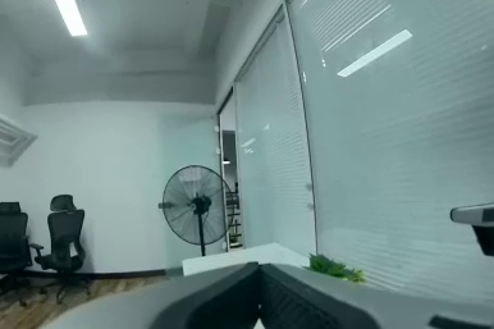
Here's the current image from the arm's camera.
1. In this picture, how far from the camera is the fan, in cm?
Roughly 172 cm.
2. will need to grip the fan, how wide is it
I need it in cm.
Roughly 75 cm.
